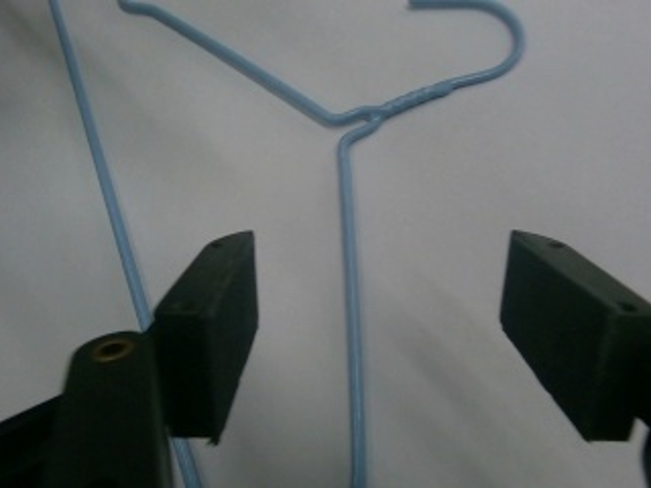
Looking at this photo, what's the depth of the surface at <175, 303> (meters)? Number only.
0.070
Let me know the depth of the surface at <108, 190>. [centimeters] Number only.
19.5
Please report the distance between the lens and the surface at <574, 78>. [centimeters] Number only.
19.0
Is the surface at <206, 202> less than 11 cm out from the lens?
nope
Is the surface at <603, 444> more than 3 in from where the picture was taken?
yep
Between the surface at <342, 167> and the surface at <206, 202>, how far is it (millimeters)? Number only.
59
